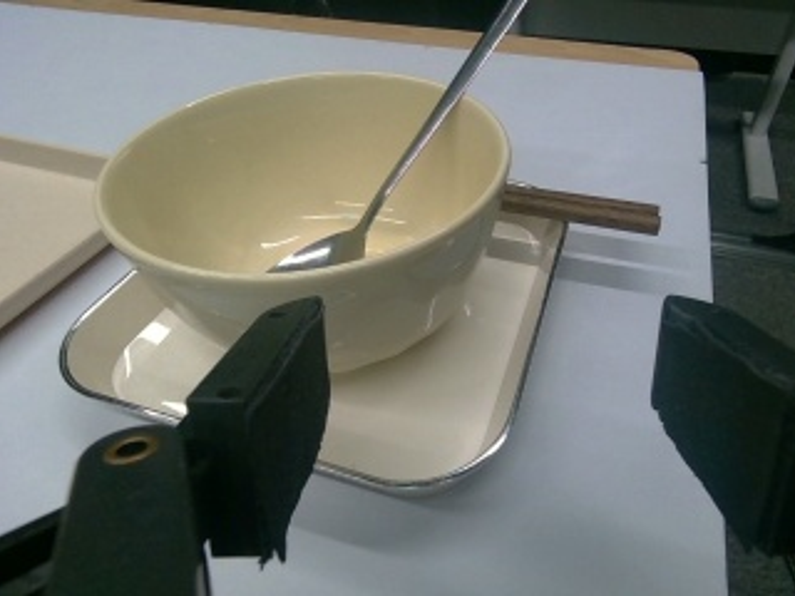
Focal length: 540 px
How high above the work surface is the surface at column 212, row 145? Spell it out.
two inches
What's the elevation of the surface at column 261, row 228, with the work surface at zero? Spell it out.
one inch
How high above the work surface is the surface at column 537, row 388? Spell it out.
zero inches
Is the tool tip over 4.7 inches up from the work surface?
no
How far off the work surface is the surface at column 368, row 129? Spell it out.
two inches
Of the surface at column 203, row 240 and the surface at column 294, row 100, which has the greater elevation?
the surface at column 294, row 100
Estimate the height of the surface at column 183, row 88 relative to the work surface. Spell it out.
zero inches
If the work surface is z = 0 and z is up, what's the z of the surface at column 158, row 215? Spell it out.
two inches
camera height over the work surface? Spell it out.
six inches
